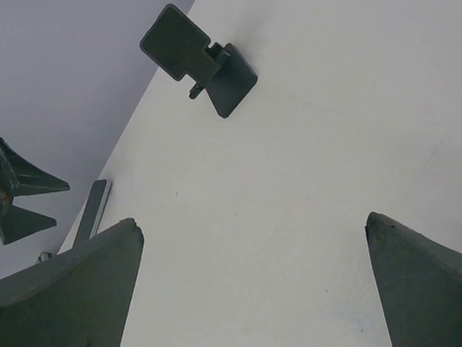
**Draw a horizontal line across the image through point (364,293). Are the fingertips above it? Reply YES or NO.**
YES

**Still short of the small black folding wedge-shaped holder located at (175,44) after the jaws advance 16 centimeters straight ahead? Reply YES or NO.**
YES

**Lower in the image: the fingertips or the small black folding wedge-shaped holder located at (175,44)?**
the fingertips

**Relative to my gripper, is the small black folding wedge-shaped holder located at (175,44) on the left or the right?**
left

